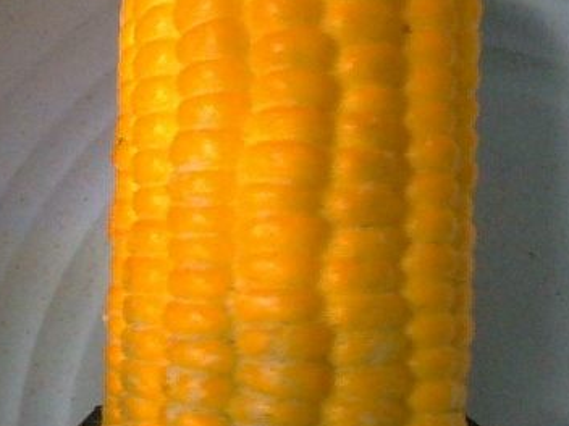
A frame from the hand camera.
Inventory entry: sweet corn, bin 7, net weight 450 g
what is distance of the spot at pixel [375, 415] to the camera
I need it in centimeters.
7
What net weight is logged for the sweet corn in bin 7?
450 g
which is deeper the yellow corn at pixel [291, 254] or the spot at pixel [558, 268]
spot at pixel [558, 268]
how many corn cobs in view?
Just one
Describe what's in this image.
A close-up of a yellow-orange ear of corn standing upright in the frame against a pale grey, speckled surface with faint curved ridges.
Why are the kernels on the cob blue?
They aren't blue, they're yellow-orange.
